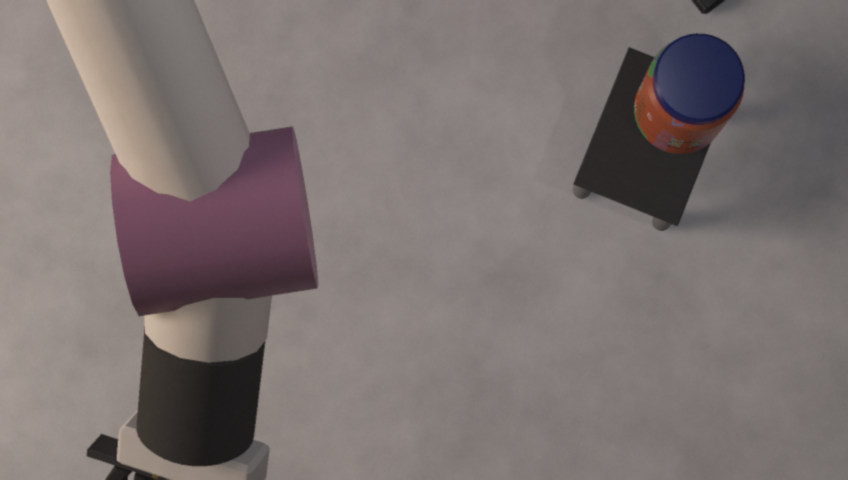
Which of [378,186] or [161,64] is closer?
[161,64]

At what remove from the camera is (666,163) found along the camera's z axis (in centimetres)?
141.7

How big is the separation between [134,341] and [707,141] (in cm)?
45.3

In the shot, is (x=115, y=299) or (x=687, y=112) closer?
(x=687, y=112)

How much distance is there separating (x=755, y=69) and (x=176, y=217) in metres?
0.620

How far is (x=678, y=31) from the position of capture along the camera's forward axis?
150.6 cm

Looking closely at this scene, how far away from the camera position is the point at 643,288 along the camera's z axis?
1479 mm

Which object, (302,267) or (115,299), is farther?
(115,299)

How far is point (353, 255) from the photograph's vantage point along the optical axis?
1.483 metres

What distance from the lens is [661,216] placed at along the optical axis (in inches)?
55.59

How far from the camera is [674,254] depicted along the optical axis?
4.864 ft

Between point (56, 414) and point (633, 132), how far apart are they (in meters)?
0.479

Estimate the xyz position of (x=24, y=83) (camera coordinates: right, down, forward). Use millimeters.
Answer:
(-307, -120, 1502)

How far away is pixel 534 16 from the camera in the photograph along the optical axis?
150.8cm

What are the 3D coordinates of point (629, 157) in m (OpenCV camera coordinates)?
(0.149, -0.060, 1.418)

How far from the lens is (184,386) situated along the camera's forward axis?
3.569 ft

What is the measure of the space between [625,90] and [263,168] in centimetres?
45.8
